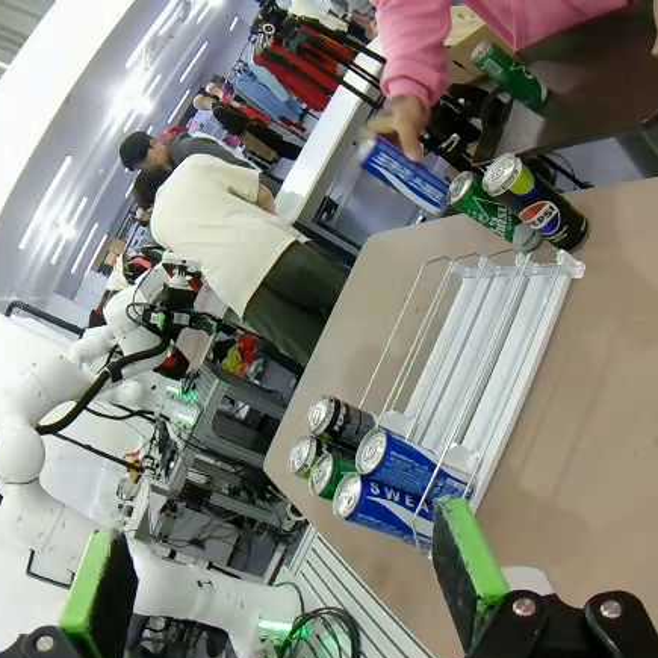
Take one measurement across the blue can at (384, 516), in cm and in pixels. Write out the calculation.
Physical size: about 4.8 cm
Endpoints: (379, 531), (394, 489)
Size in the image = sqrt((394 - 379)^2 + (531 - 489)^2) = 45 px
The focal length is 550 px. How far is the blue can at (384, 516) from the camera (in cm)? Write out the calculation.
Depth = focal length * physical size / size in the image = 550 * 4.8 / 45 = 58.7 cm
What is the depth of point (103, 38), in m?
4.016
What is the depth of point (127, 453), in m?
3.383
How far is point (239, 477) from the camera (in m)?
3.142
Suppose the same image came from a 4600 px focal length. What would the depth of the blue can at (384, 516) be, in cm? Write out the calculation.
Depth = focal length * physical size / size in the image = 4600 * 4.8 / 45 = 490.7 cm
